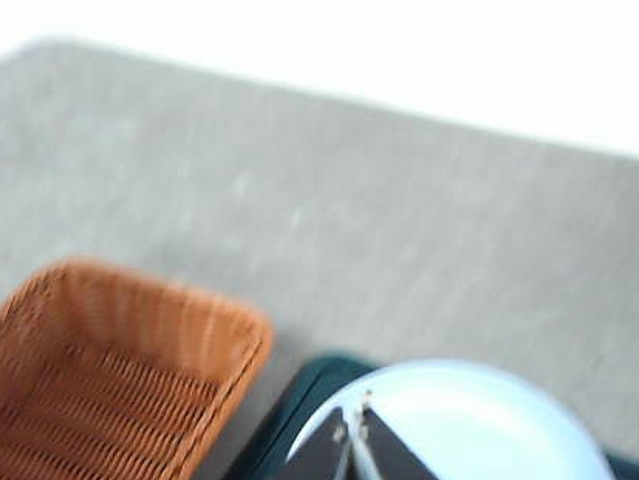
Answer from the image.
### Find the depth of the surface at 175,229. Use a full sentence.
The surface at 175,229 has a depth from the camera of 0.655 metres.

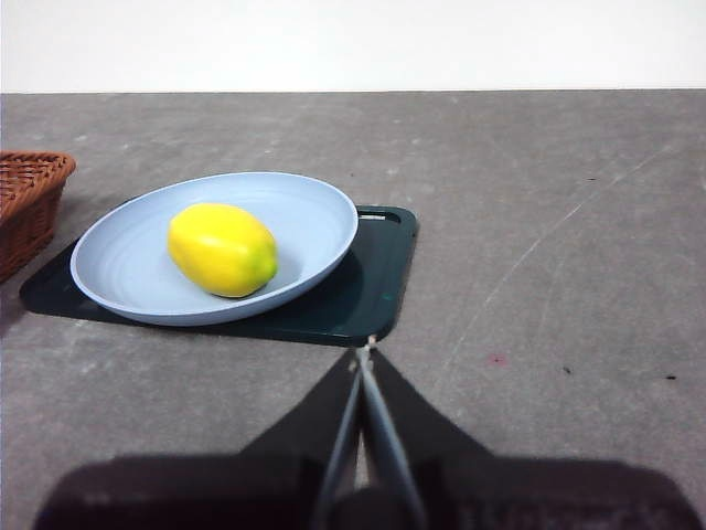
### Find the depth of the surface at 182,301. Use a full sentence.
The surface at 182,301 has a depth from the camera of 0.332 metres.

